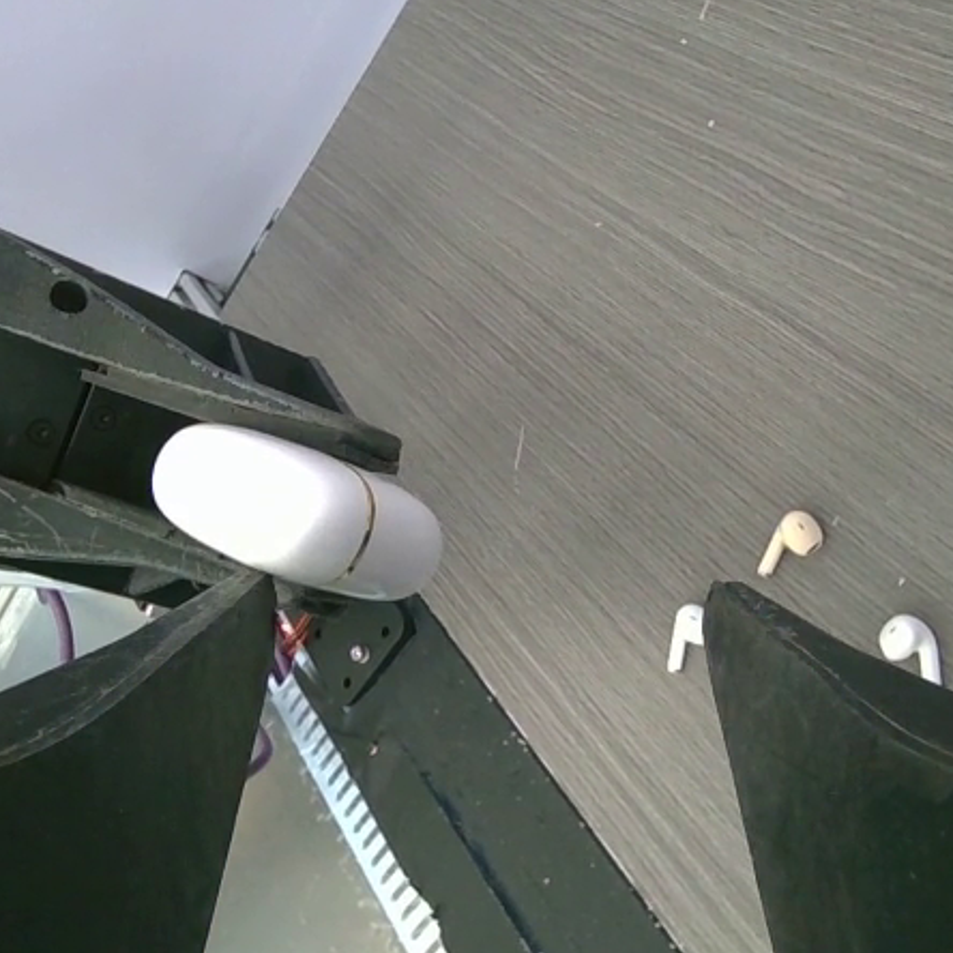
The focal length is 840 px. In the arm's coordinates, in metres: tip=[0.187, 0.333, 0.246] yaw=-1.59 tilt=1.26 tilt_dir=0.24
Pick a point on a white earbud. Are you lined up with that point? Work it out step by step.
White earbud: pixel (906, 638)
Going straight down, the gripper lands at: (856, 682)
Offset right in the picture ≈ 0.022 m
Offset up in the picture ≈ 0.014 m
Picture right, in the arm's axes = (cos(yaw), sin(yaw)) = (cos(-1.59), sin(-1.59)) = (-0.019, -1.000)
Picture up, in the arm's axes = (-sin(yaw), cos(yaw)) = (1.000, -0.019)
Move = offset right × picture right + offset up × picture up = 0.022 × (-0.019, -1.000) + 0.014 × (1.000, -0.019) = (0.014, -0.022) m
Target = tip + move = (0.187, 0.333) + (0.014, -0.022) = (0.201, 0.311) m
Distance to move = √(0.014² + (-0.022)²) = 0.026 m
Lined up (within 0.02 m)? 0.026 ≥ 0.02, so no
